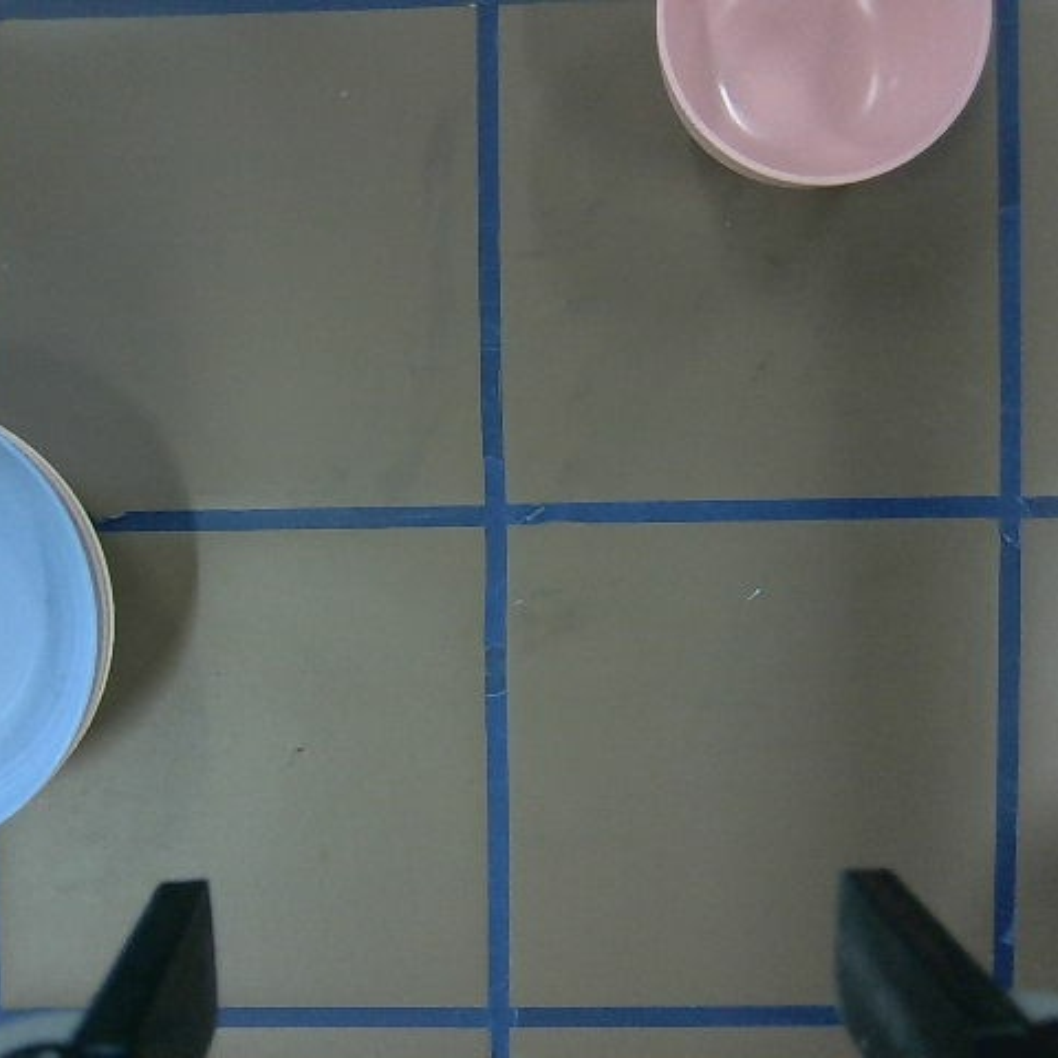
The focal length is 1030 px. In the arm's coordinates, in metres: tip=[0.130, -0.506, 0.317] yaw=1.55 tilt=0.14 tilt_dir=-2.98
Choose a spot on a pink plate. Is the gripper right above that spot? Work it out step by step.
Pink plate: at (807, 93)
Spot straight below the gripper: (489, 668)
Error right in the image: about 0.149 m
Error up in the image: about 0.258 m
Image right, in the arm's axes = (cos(yaw), sin(yaw)) = (cos(1.55), sin(1.55)) = (0.021, 1.000)
Image up, in the arm's axes = (-sin(yaw), cos(yaw)) = (-1.000, 0.021)
Move = error right * image right + error up * image up = 0.149 * (0.021, 1.000) + 0.258 * (-1.000, 0.021) = (-0.255, 0.154) m
Goal = tip + move = (0.130, -0.506) + (-0.255, 0.154) = (-0.125, -0.352) m
Distance to move = sqrt((-0.255)^2 + 0.154^2) = 0.298 m
Lined up (within 0.02 m)? 0.298 >= 0.02, so no
